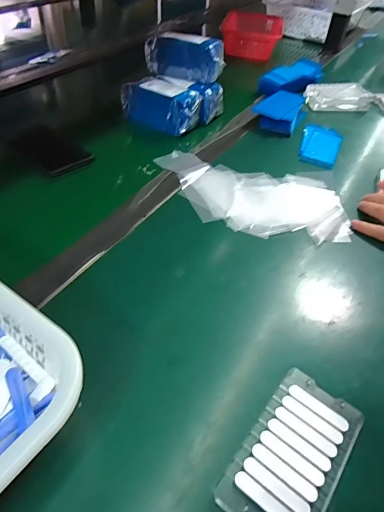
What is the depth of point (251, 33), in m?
0.95
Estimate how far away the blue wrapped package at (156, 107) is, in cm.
63.5
